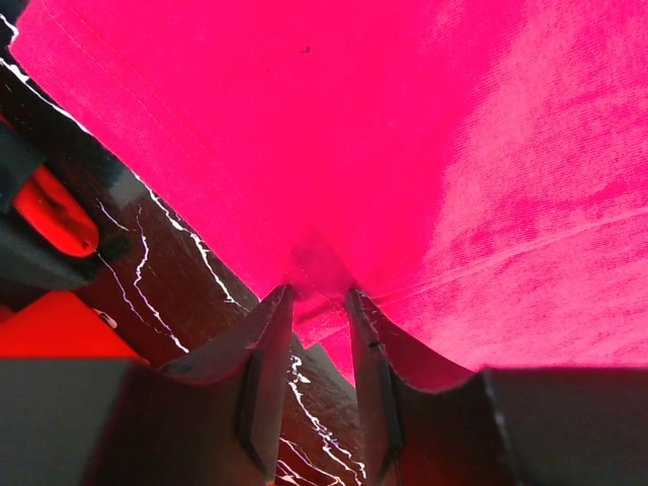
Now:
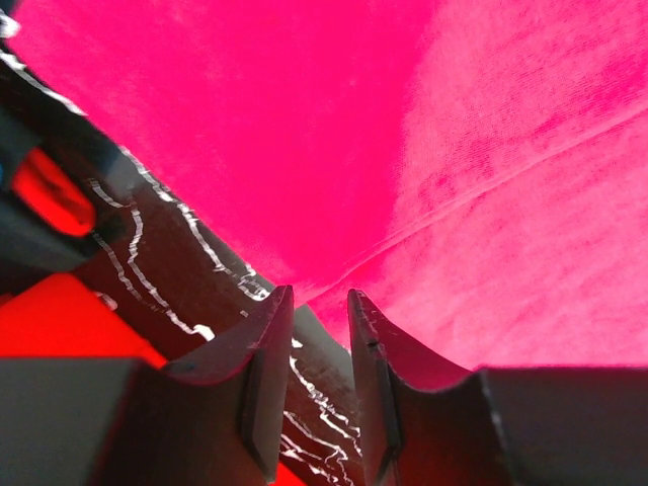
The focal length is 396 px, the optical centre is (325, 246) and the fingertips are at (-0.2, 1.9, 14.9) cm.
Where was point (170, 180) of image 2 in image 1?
[180, 207]
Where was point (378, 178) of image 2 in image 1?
[409, 228]
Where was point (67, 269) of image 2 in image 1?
[68, 289]
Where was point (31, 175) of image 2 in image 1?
[35, 194]
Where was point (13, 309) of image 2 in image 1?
[14, 324]
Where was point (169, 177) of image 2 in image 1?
[179, 204]
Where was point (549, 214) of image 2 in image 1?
[590, 279]
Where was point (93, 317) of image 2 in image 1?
[93, 334]
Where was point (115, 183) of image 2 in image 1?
[123, 206]
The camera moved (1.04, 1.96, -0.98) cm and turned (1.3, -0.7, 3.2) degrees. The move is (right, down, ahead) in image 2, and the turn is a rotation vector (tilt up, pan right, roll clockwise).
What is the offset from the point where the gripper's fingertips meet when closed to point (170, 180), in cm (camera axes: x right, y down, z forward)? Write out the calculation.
In image 1: (180, 207)
Lens distortion: small
Without the rotation = (180, 207) rotated by (-1.3, 0.7, -3.2) degrees = (184, 224)
Parallax in y = 224 - 180 = 44 px
Pixels from centre = 224 - 246 = -22 px
Depth = (focal length * move down - pixels from centre * move ahead) / parallax = (396 * 1.96 - (-22) * (-0.98)) / 44 = (776.16 - 21.56) / 44 = 754.6 / 44 = 17.2 cm
Right of the camera = (x - centre x) * depth / focal length = (170 - 325) * 17.2 / 396 = -6.7 cm
Down from the camera = (y - centre y) * depth / focal length = (180 - 246) * 17.2 / 396 = -2.9 cm
From the fingertips = (right, down, depth) - fingertips = (-6.7, -2.9, 17.2) - (-0.2, 1.9, 14.9) = (-6.5, -4.8, 2.3) cm
Between the fingers? no
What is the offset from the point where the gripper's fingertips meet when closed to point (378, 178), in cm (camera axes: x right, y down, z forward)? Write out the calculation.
In image 1: (409, 228)
Lens distortion: small
Without the rotation = (409, 228) rotated by (-1.3, 0.7, -3.2) degrees = (413, 232)
Parallax in y = 232 - 178 = 54 px
Pixels from centre = 232 - 246 = -14 px
Depth = (focal length * move down - pixels from centre * move ahead) / parallax = (396 * 1.96 - (-14) * (-0.98)) / 54 = (776.16 - 13.72) / 54 = 762.44 / 54 = 14.1 cm
Right of the camera = (x - centre x) * depth / focal length = (378 - 325) * 14.1 / 396 = 1.9 cm
Down from the camera = (y - centre y) * depth / focal length = (178 - 246) * 14.1 / 396 = -2.4 cm
From the fingertips = (right, down, depth) - fingertips = (1.9, -2.4, 14.1) - (-0.2, 1.9, 14.9) = (2.1, -4.3, -0.8) cm
Between the fingers? no
